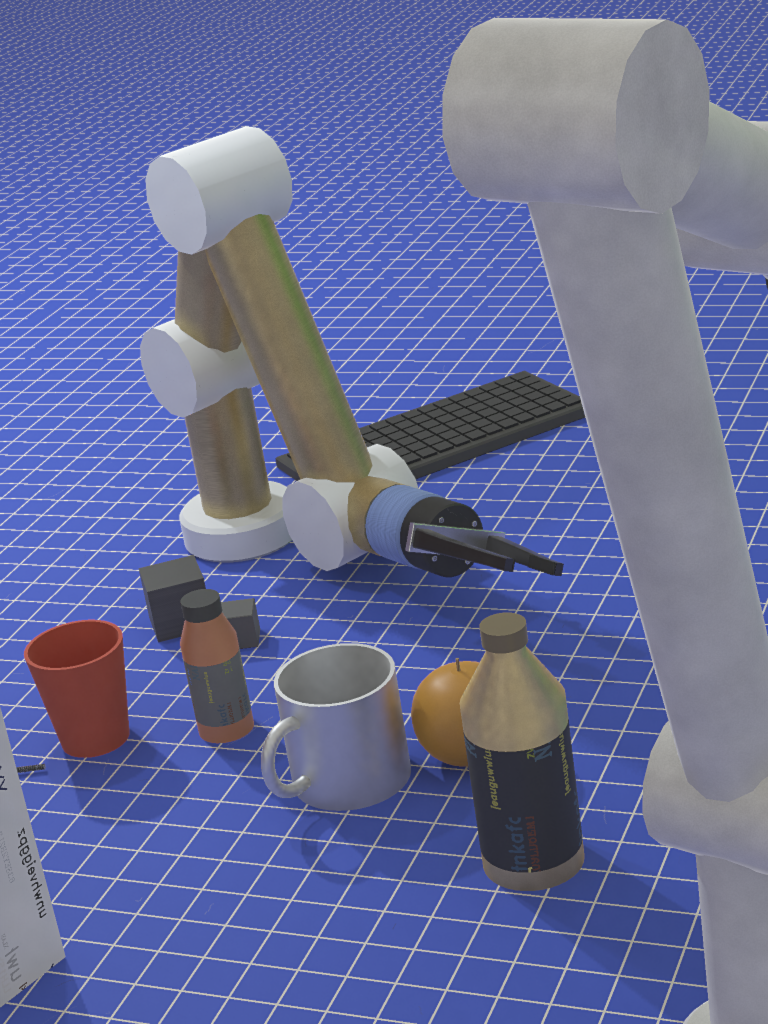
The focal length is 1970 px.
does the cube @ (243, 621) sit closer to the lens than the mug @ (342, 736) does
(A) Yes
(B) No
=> B
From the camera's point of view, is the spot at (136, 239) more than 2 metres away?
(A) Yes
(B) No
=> A
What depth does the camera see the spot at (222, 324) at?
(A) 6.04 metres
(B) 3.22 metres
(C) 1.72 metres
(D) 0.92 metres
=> C
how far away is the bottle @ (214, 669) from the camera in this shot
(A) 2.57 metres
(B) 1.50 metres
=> B
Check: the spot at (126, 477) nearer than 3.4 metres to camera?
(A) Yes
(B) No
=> A
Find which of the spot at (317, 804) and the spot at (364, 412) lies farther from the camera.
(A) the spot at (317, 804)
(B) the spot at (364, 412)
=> B
